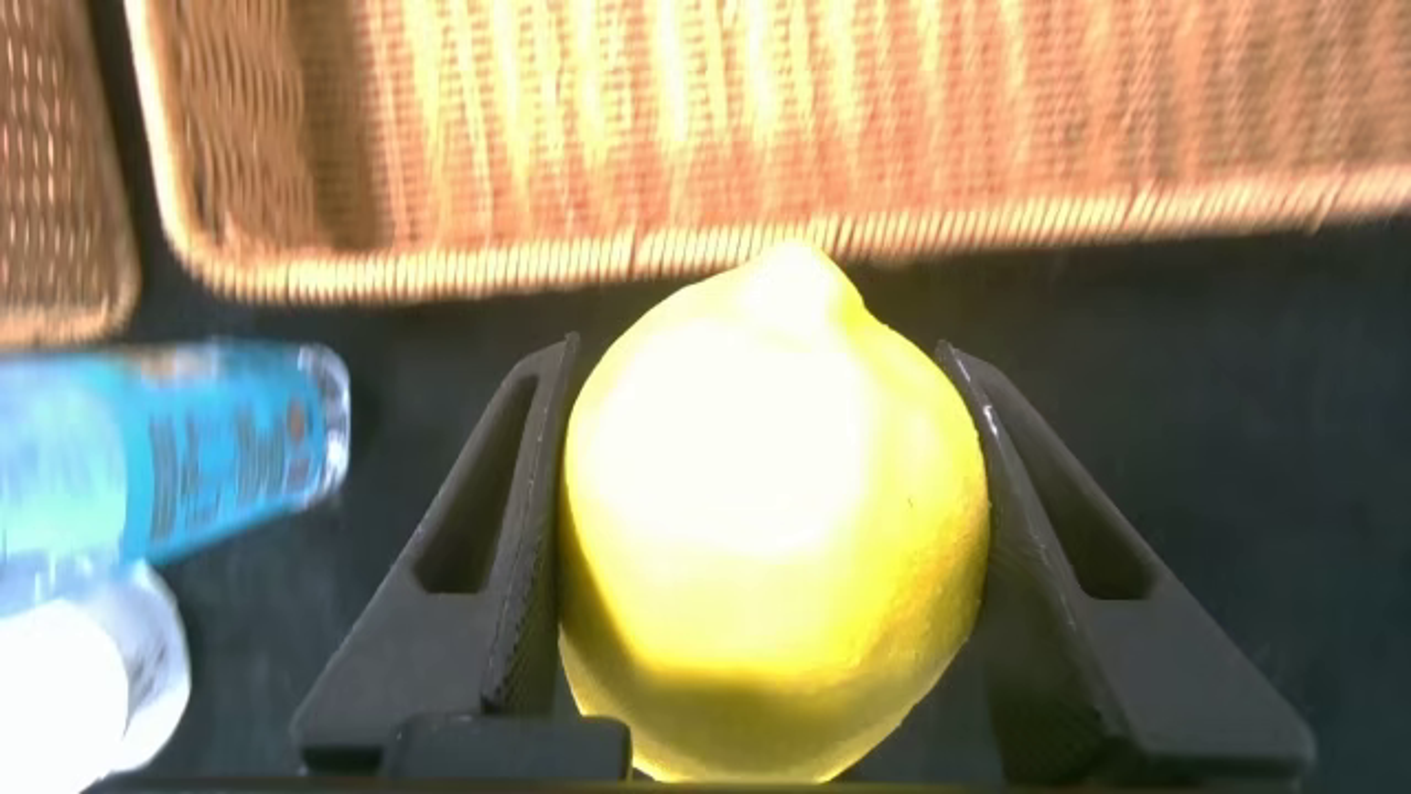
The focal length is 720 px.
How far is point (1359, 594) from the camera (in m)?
0.254
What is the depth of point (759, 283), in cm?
10.5
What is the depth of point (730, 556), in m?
0.087
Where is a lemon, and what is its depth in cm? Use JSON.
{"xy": [777, 510], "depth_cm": 8.7}
